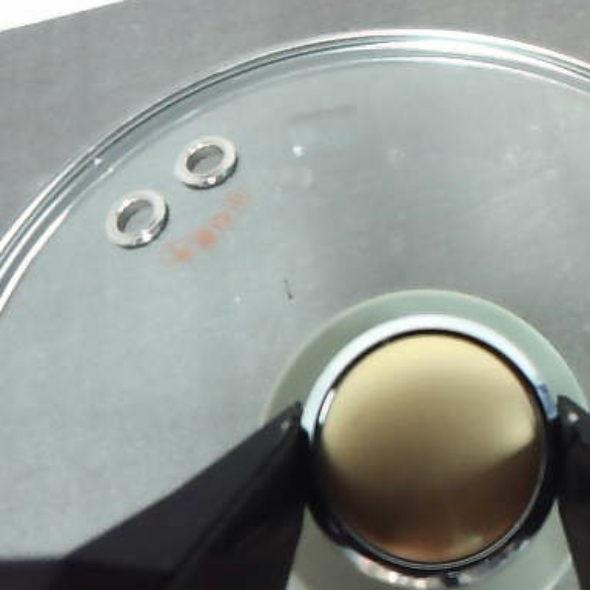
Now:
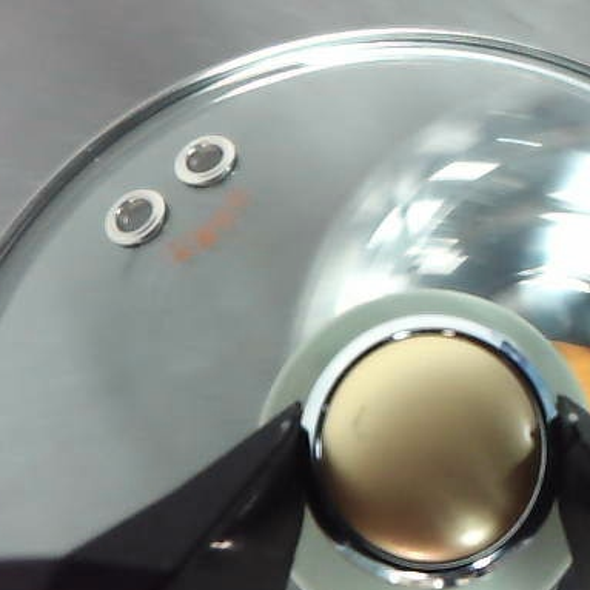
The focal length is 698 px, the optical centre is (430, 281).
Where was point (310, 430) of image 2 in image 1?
moved
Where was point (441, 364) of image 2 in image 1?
moved
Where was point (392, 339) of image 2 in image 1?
moved
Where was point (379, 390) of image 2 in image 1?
moved
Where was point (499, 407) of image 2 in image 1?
moved
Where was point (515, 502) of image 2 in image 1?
moved
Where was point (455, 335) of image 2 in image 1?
moved
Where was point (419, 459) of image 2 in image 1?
moved
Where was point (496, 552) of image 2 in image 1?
moved
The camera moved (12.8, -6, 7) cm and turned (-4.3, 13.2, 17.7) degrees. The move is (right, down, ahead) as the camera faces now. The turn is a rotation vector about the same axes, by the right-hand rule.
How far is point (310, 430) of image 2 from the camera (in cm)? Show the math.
Same point in image 1: it moved, so can't triangulate
Estimated depth: about 11.7 cm
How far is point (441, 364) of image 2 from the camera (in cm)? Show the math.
Same point in image 1: it moved, so can't triangulate
Estimated depth: about 11.3 cm
